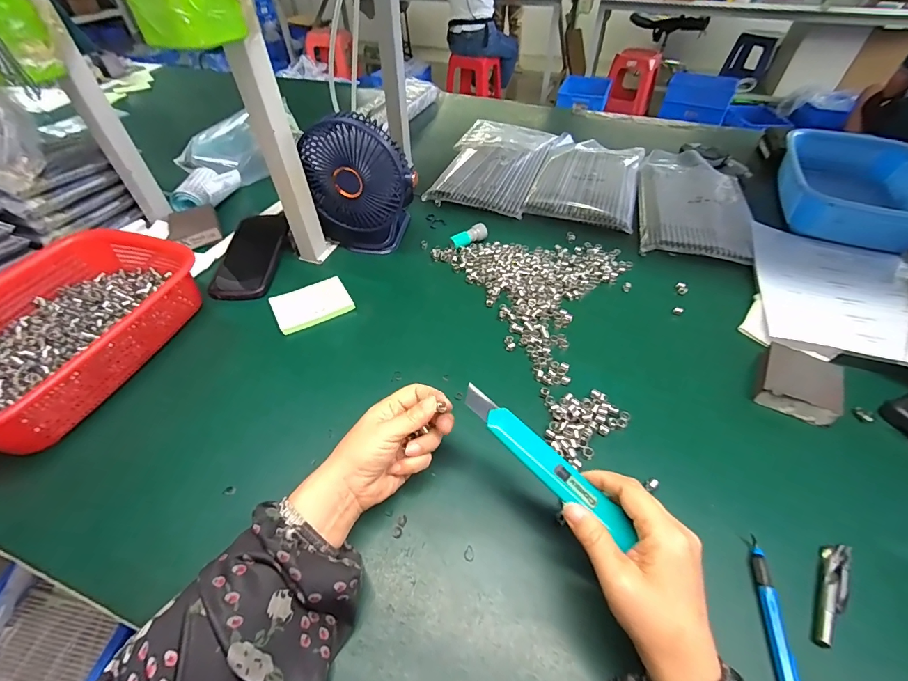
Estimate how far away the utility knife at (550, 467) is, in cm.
28.8
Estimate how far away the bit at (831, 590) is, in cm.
29.6
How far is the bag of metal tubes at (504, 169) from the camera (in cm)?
77.2
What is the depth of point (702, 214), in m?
0.673
